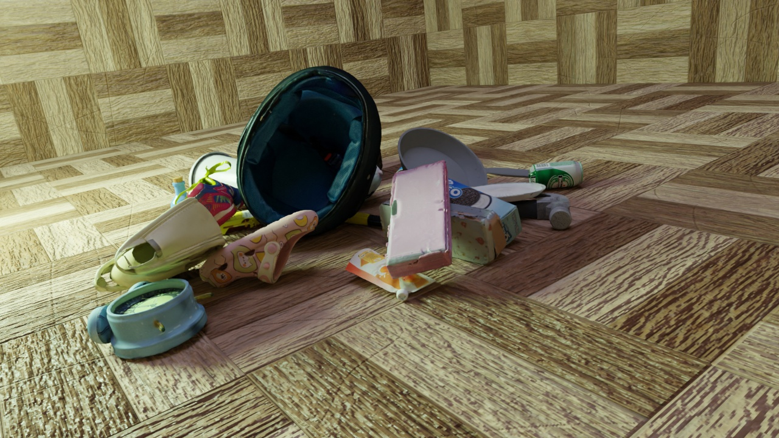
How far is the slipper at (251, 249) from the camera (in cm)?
84.5
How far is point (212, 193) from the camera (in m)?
0.98
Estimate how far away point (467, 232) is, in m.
0.85
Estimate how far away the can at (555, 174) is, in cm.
113.6
